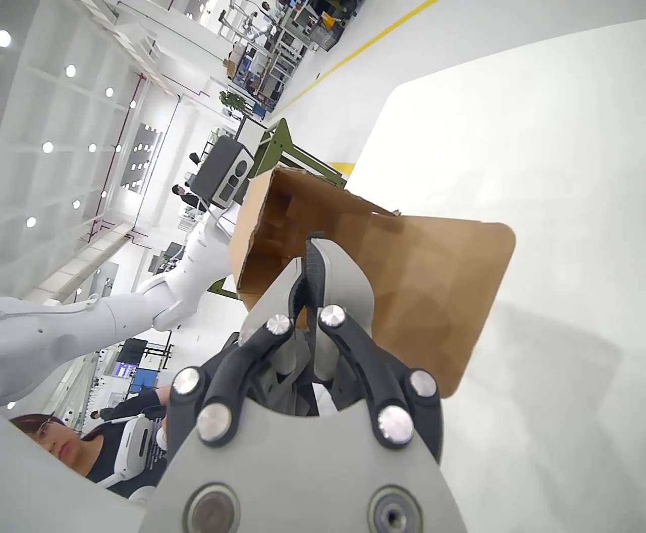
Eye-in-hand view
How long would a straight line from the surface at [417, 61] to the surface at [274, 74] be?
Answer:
Roughly 390 cm
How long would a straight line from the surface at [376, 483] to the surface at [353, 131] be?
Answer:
Roughly 228 cm
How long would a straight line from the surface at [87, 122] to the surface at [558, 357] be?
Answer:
Roughly 618 cm
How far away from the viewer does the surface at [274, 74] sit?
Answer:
Roughly 451 cm
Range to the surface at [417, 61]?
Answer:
Roughly 157 cm
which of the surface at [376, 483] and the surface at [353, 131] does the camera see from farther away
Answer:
The surface at [353, 131]
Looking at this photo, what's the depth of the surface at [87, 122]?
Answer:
Roughly 401 cm
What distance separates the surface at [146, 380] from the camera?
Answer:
Roughly 337 cm
